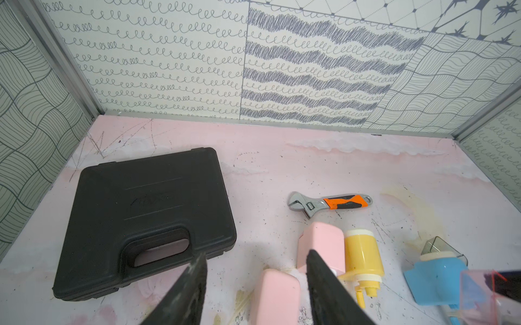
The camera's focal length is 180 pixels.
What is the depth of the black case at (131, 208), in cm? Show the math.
Actual size ≈ 18.9 cm
Edge pixels: (119, 161), (148, 276)
Size in the image = √((148 - 119)² + (276 - 161)²) = 119 px
Depth = focal length × actual size / size in the image = 180 × 18.9 / 119 = 28.6 cm
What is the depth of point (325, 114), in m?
0.570
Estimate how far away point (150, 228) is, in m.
0.271
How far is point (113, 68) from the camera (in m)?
0.431
